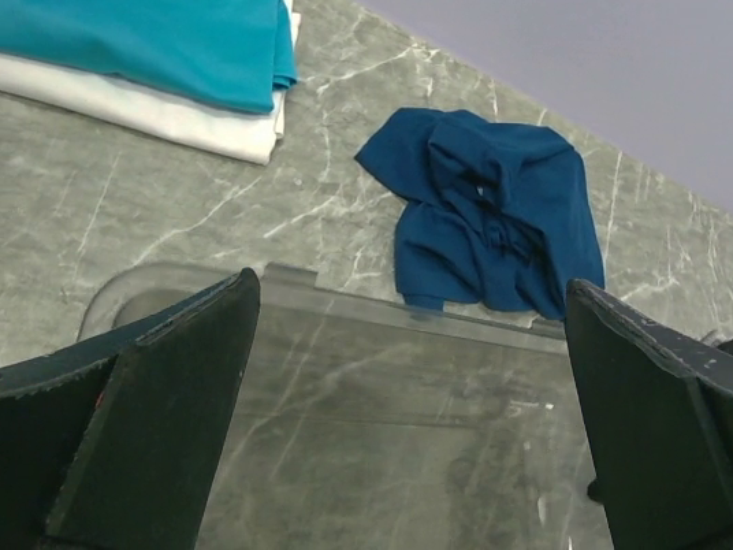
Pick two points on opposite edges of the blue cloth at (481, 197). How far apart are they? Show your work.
True size ≈ 18.1 cm
Opposite edges: (473, 302), (488, 122)
Size in pixels = √((488 − 473)² + (302 − 122)²) = 181 px
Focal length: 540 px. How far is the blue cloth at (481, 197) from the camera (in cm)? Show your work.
Distance from the camera = focal length × true size / size in pixels = 540 × 18.1 / 181 = 54.0 cm
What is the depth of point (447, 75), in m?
0.670
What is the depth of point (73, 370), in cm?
7.9
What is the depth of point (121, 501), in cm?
8.5
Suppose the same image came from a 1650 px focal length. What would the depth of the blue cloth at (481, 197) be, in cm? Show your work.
Distance from the camera = focal length × true size / size in pixels = 1650 × 18.1 / 181 = 165.0 cm
